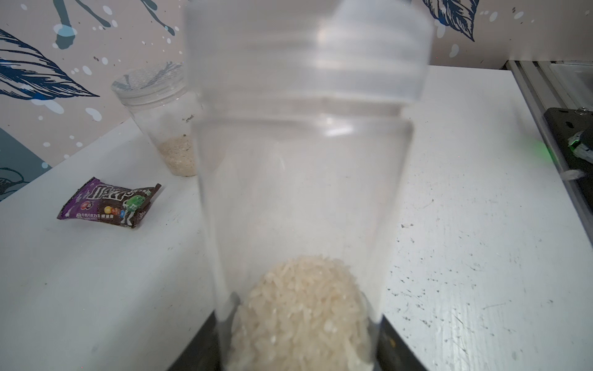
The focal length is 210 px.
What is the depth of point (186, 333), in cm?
18.1
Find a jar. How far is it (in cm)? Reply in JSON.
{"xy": [151, 90], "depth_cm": 22.3}
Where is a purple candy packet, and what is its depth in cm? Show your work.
Location: (102, 202)
Edge pixels: (107, 223), (110, 185)
Apparent span = sqrt((110 - 107)**2 + (223 - 185)**2) = 38 px
Real span ~ 4.7 cm
Depth = focal length * real span / apparent span = 210 * 4.7 / 38 = 26.0 cm
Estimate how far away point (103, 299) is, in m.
0.206
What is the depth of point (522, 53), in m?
0.438
